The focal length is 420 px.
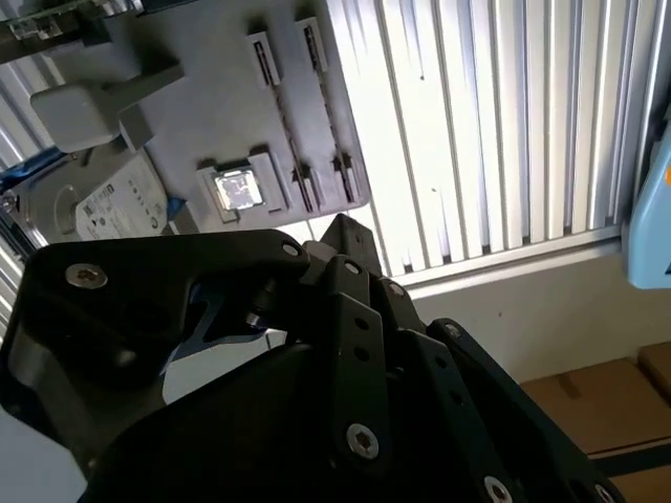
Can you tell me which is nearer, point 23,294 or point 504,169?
point 23,294

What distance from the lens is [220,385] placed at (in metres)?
0.07

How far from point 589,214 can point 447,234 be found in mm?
138

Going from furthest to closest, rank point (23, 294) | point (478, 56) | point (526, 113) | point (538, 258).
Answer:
point (538, 258) → point (526, 113) → point (478, 56) → point (23, 294)

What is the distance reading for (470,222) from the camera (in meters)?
0.40

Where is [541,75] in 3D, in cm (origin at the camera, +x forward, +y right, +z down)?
(32.7, 16.4, -13.9)

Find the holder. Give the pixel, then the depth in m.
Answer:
(211, 116), 0.330 m

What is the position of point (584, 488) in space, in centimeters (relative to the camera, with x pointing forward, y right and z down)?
(7.4, 4.5, 4.3)

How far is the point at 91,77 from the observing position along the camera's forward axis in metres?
0.31

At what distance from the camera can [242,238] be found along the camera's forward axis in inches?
4.12

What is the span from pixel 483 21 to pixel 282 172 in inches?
7.61

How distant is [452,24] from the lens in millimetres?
306

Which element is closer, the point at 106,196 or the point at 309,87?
the point at 106,196

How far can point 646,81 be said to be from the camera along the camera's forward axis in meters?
0.33

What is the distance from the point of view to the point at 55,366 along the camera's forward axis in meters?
0.07

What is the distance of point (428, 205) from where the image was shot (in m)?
0.39

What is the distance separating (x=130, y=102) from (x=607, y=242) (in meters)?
0.44

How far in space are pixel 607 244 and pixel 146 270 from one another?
1.490 feet
